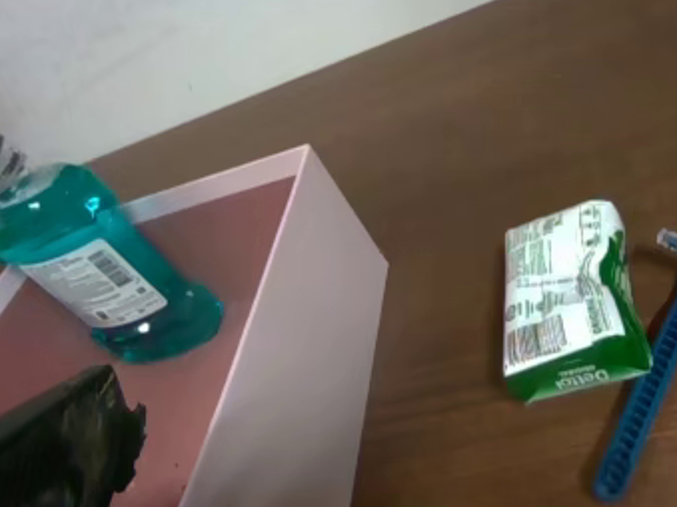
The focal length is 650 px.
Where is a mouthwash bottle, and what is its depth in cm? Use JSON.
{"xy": [46, 218], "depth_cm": 31.7}
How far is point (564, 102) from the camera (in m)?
0.433
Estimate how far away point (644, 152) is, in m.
0.363
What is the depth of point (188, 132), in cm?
66.4
